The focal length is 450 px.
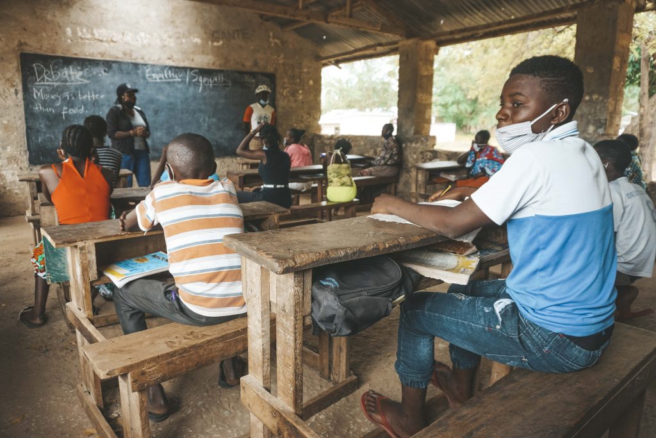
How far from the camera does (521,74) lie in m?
1.40

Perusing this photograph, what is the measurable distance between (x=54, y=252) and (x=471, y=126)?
25.3 metres

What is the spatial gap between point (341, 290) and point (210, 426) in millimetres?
1195

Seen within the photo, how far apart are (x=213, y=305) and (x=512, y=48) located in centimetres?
1629

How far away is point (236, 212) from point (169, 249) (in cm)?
30

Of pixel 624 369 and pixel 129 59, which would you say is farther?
pixel 129 59

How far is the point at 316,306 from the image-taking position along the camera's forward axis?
134 centimetres

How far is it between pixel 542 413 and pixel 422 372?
520 mm

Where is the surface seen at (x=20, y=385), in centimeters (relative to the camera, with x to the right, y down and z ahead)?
(-160, 87, 233)

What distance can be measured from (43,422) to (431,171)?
501 cm

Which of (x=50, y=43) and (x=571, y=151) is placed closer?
(x=571, y=151)

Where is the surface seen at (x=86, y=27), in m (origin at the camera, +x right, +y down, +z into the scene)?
(-3.75, -2.97, 6.95)

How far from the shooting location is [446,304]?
60.2 inches

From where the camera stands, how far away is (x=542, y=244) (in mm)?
1288

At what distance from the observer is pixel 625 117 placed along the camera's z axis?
21.1m

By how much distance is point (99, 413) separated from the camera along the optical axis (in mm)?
2012

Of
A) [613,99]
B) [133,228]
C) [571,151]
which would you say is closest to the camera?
[571,151]

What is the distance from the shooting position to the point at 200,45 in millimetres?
8102

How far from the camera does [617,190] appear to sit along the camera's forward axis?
8.65ft

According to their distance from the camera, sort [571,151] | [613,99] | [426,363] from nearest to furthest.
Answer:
[571,151], [426,363], [613,99]

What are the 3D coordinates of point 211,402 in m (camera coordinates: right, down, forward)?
(-0.58, 0.92, 2.25)

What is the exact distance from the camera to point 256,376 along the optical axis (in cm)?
153
